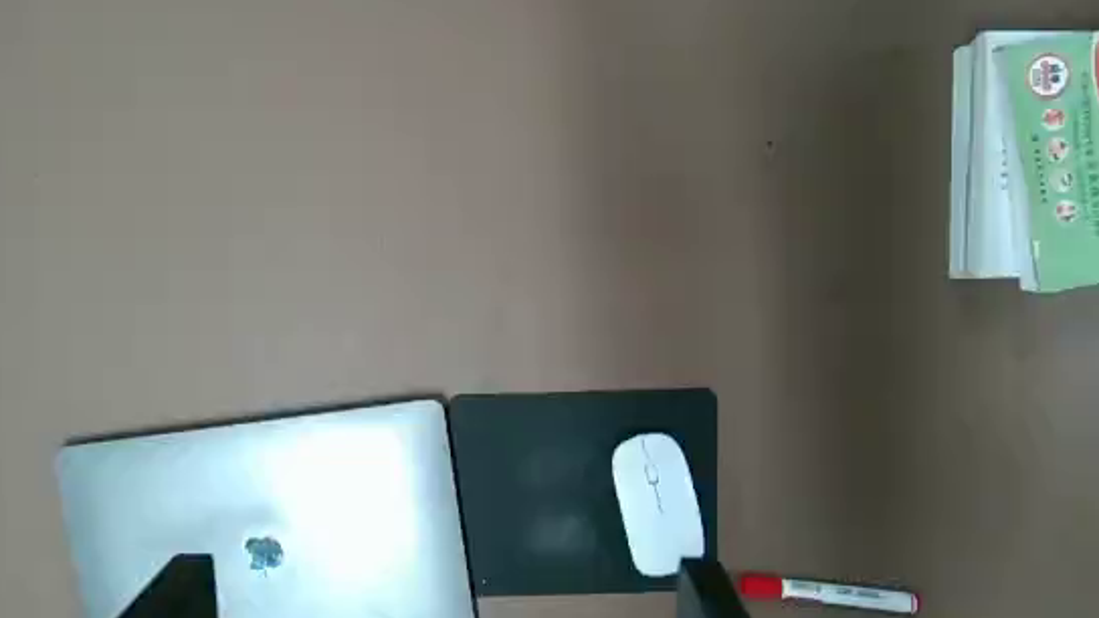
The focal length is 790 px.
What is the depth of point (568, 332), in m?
0.602
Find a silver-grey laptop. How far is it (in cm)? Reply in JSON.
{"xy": [322, 513], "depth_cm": 60.5}
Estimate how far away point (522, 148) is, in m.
0.589
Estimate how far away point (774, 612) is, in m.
0.623
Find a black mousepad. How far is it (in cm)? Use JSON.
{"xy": [534, 453], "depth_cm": 60.8}
